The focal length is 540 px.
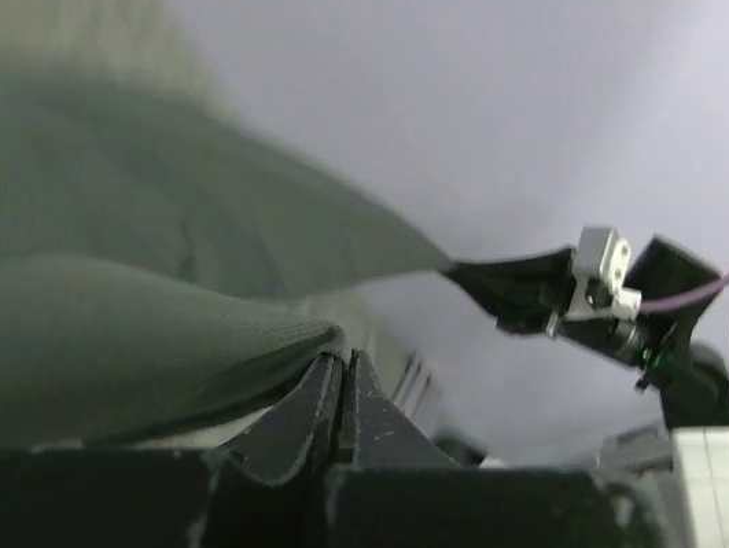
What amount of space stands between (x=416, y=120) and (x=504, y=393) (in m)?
0.465

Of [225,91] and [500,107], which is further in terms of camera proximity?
[225,91]

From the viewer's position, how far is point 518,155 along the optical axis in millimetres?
727

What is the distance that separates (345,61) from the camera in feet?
2.487

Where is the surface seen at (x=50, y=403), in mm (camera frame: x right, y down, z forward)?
(-135, 55, 228)

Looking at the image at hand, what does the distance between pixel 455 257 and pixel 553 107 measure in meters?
0.248

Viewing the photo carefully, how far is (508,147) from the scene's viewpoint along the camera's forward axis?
727 millimetres

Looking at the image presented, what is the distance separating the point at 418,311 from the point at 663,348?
460 millimetres

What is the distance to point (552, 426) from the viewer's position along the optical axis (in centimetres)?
88.7

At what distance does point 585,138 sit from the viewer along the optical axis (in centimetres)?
68.9

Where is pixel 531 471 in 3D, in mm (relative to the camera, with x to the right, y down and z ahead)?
(10, 12, 33)

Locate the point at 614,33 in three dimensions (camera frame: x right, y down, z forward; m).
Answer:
(0.294, -0.282, 0.635)

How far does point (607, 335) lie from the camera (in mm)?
469

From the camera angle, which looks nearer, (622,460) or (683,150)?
(683,150)

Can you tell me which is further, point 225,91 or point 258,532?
point 225,91

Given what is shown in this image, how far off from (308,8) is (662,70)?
0.460 meters

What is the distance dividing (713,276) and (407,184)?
446mm

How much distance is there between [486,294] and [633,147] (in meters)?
0.337

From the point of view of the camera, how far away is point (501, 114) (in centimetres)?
71.5

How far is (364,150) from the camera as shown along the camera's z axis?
31.40 inches

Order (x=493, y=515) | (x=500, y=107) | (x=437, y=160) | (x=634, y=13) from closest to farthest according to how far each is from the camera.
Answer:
(x=493, y=515) → (x=634, y=13) → (x=500, y=107) → (x=437, y=160)

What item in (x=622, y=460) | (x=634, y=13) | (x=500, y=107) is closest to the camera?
(x=634, y=13)

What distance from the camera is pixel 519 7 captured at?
66.1 cm
